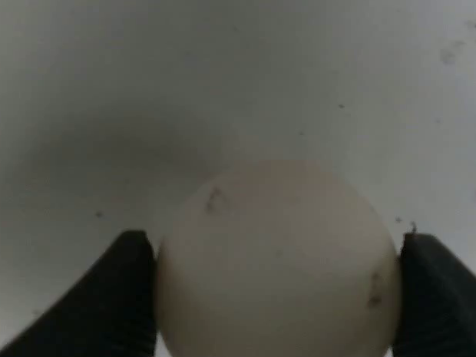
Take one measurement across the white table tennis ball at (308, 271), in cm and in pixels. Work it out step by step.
True size ~ 3.6 cm
Edge pixels: (157, 271), (398, 271)
Size in pixels = 398 - 157 = 241 px
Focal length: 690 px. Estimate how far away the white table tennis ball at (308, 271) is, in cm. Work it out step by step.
Depth = focal length * true size / size in pixels = 690 * 3.6 / 241 = 10.3 cm
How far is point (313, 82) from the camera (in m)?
0.141
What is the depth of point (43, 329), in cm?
8.5
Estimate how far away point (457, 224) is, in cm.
14.6
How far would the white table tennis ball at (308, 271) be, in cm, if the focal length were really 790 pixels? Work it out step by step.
Depth = focal length * true size / size in pixels = 790 * 3.6 / 241 = 11.8 cm
